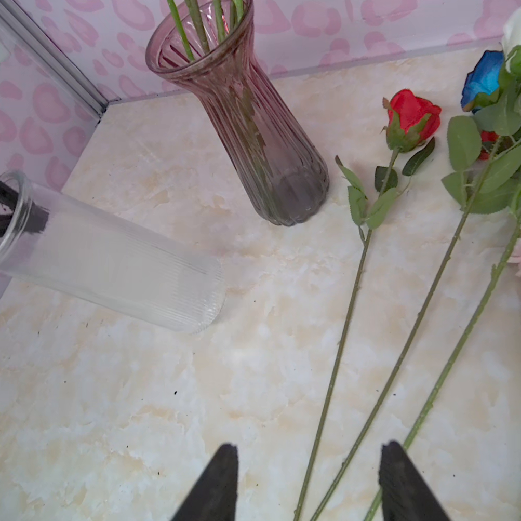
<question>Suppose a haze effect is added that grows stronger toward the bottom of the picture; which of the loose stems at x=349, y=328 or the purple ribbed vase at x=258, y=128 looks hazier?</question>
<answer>the loose stems</answer>
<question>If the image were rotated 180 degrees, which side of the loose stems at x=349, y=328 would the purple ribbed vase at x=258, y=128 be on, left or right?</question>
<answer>right</answer>
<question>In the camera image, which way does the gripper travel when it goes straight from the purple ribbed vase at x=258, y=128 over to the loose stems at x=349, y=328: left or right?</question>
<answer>right</answer>
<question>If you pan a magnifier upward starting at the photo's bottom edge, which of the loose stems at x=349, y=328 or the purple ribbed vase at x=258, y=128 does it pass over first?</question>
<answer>the loose stems</answer>
